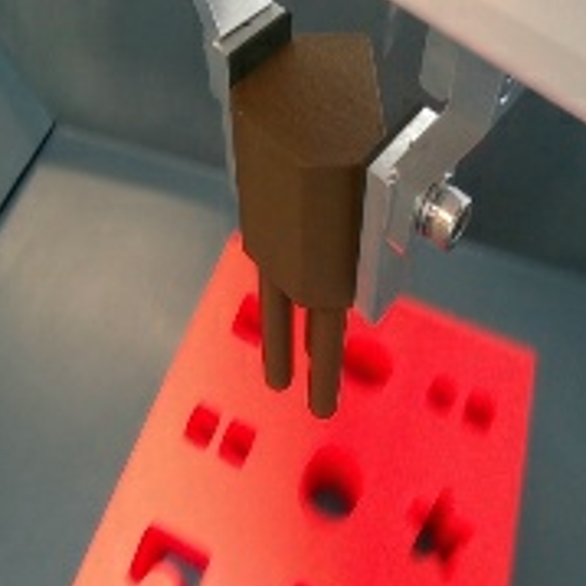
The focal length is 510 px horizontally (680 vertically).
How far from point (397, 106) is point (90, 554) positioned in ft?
1.07

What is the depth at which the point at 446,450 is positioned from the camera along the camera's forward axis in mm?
317

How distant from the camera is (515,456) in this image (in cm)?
31.5

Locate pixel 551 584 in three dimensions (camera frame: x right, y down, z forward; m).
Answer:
(0.170, 0.144, 0.327)

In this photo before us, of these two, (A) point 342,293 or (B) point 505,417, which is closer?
(A) point 342,293

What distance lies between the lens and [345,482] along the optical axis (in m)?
0.33

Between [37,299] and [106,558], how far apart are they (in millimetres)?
209

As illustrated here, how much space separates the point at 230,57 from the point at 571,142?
0.33m

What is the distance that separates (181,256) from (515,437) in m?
0.28

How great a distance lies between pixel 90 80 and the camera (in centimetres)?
48.2

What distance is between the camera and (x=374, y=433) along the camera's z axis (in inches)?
12.64

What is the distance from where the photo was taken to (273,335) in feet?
0.56

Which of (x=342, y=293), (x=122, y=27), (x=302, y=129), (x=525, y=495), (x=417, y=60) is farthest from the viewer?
(x=122, y=27)

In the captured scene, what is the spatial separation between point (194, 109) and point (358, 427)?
0.872 feet

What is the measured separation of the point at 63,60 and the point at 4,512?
0.31 metres

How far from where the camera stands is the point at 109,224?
464 millimetres

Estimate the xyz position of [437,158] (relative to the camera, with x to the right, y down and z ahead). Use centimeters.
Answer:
(2.9, -2.0, 10.6)

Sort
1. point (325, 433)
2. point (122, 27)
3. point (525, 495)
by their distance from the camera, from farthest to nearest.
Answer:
point (122, 27) > point (525, 495) > point (325, 433)

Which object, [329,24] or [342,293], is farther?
[329,24]

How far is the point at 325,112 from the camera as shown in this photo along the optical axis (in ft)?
0.39

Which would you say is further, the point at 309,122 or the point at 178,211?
the point at 178,211

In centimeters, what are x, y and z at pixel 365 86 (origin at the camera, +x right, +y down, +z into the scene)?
(1.7, -3.6, 12.3)

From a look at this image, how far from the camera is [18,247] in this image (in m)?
0.45
